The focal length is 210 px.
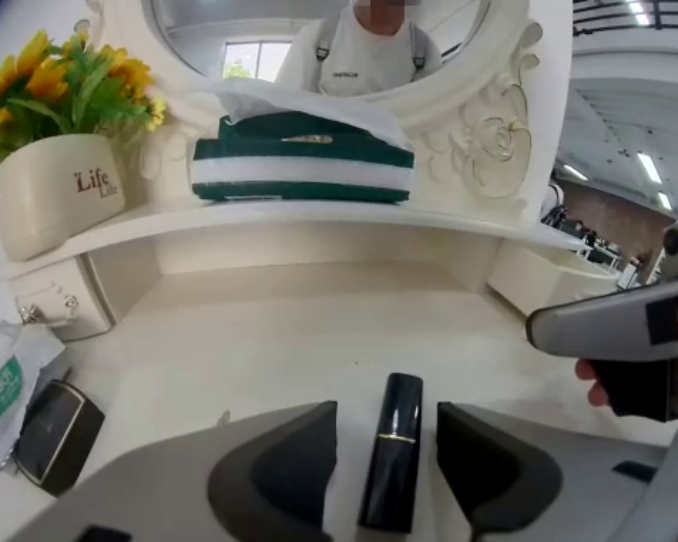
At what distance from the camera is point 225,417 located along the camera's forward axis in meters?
0.10

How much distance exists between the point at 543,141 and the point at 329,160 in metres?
0.45

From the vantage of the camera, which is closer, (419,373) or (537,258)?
(419,373)

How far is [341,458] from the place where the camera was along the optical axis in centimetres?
8.2

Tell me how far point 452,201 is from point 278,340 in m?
0.28

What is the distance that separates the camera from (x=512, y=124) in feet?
0.73

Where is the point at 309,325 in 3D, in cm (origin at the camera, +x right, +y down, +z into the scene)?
(-2.5, 4.4, 17.4)

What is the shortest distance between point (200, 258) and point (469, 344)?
0.31 m

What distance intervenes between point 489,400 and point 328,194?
0.18 m

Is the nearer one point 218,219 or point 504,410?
point 504,410

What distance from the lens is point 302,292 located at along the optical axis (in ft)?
0.72

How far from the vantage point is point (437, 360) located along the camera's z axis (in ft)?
0.45

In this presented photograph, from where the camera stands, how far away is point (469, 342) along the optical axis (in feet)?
0.49

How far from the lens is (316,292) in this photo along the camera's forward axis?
0.718 feet

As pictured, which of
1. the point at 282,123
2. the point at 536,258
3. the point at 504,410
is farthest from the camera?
the point at 536,258

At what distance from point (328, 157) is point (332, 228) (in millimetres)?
128

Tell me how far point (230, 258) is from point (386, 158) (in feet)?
0.69

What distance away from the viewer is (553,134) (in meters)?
0.27

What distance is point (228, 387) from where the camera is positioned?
12.0 cm

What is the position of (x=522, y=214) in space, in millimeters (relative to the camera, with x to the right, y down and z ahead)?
(307, -111, 287)

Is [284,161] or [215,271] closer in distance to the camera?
[284,161]

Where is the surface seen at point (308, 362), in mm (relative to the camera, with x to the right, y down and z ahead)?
(-22, 61, 139)

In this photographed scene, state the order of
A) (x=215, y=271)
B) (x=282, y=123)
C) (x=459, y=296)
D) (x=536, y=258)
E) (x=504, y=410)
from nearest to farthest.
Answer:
(x=504, y=410) → (x=282, y=123) → (x=536, y=258) → (x=459, y=296) → (x=215, y=271)
